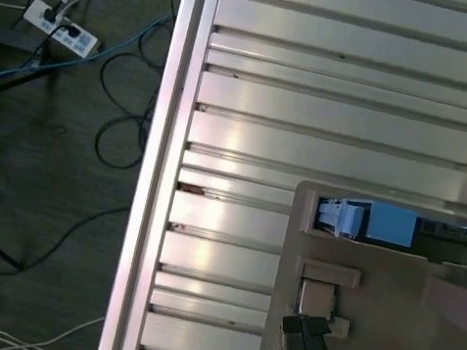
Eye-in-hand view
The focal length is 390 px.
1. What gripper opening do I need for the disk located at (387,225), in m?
0.026
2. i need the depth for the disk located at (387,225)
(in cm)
22.0
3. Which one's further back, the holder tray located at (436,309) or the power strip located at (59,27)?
power strip
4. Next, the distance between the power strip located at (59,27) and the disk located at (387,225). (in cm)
132.0
